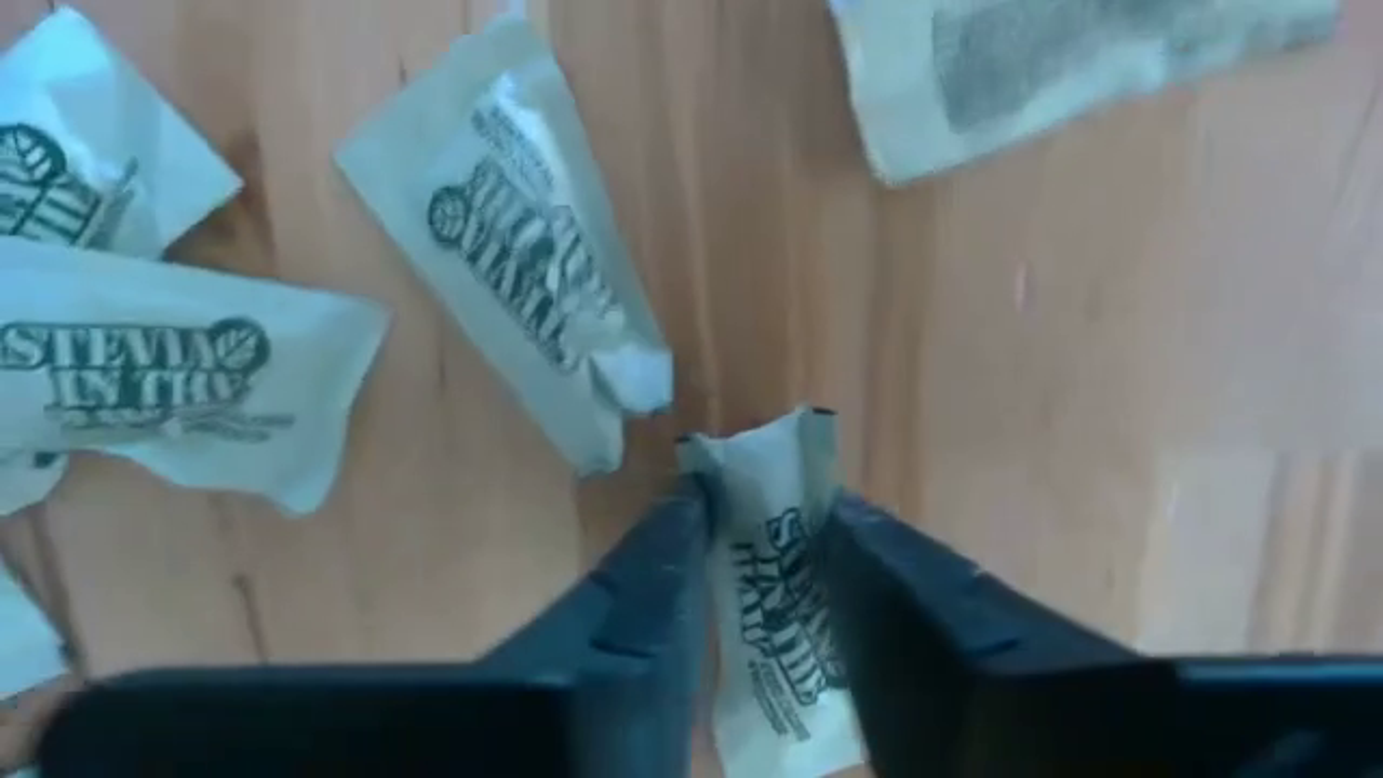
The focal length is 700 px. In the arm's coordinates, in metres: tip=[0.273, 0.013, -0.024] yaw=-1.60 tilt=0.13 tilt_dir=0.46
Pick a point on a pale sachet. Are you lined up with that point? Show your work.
Pale sachet: pixel (467, 163)
Where the gripper would land: (770, 510)
Offset right in the image ~ -0.039 m
Offset up in the image ~ 0.051 m
Image right, in the arm's axes = (cos(yaw), sin(yaw)) = (cos(-1.60), sin(-1.60)) = (-0.029, -1.000)
Image up, in the arm's axes = (-sin(yaw), cos(yaw)) = (1.000, -0.029)
Move = offset right * image right + offset up * image up = -0.039 * (-0.029, -1.000) + 0.051 * (1.000, -0.029) = (0.052, 0.038) m
Target = tip + move = (0.273, 0.013) + (0.052, 0.038) = (0.325, 0.051) m
Length of the move = sqrt(0.052**2 + 0.038**2) = 0.064 m
Lined up (within 0.02 m)? 0.064 >= 0.02, so no
